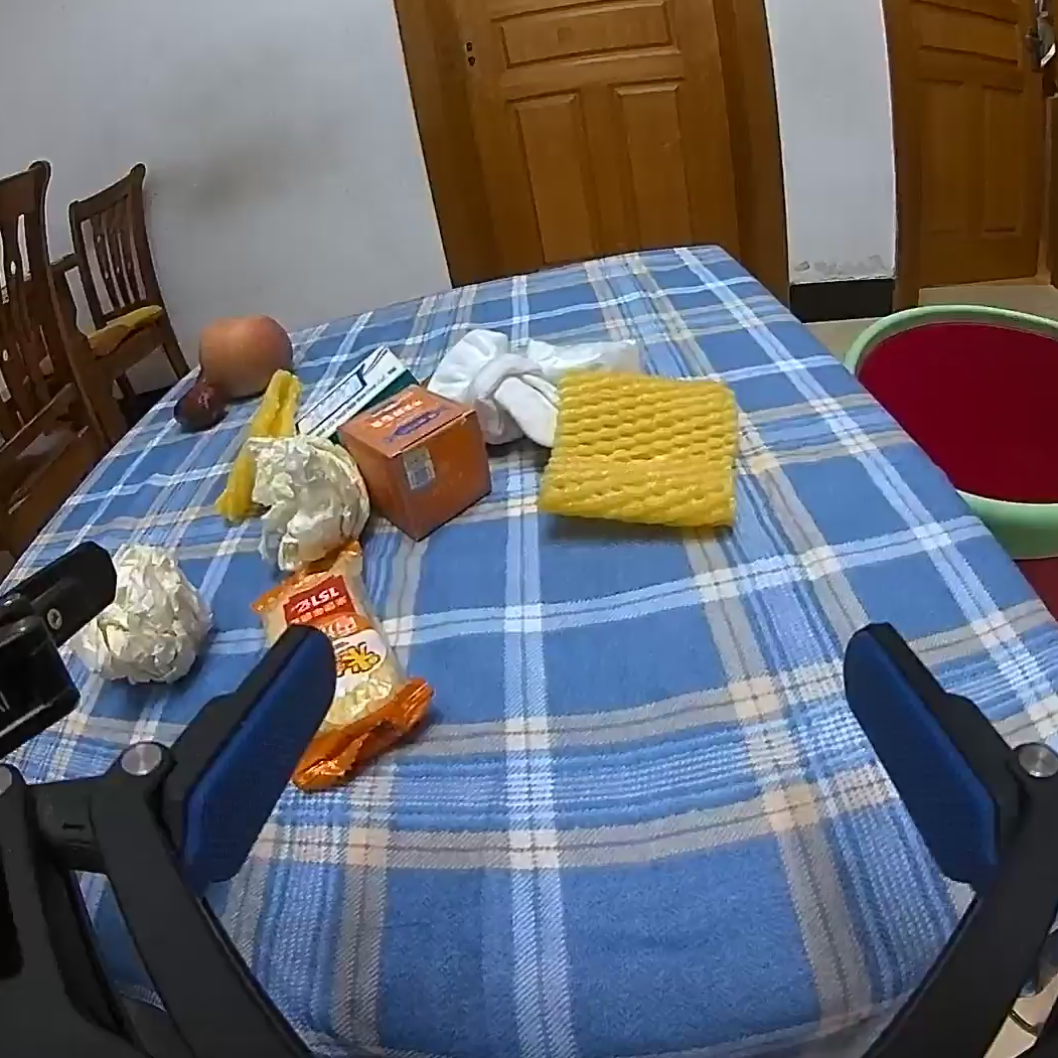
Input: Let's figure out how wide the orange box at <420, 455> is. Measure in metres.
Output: 0.054 meters
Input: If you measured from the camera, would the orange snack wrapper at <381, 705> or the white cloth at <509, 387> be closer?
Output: The orange snack wrapper
